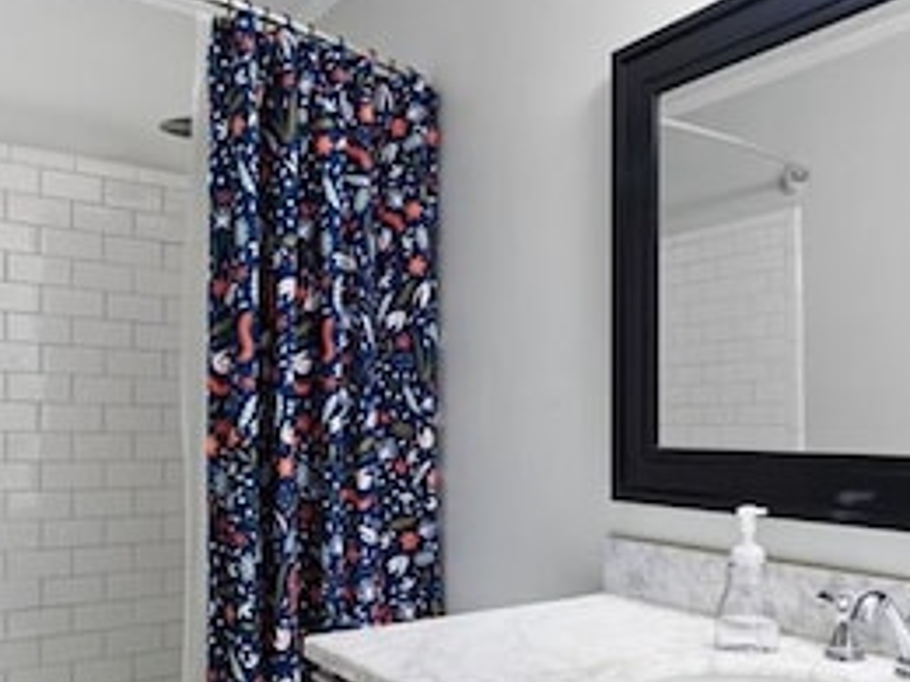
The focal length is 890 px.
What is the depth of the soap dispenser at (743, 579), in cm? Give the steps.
Edge pixels: (746, 504), (746, 652)
True size ≈ 20.4 cm
Size in the image = 652 - 504 = 148 px
Distance = focal length × true size / size in the image = 890 × 20.4 / 148 = 122.7 cm
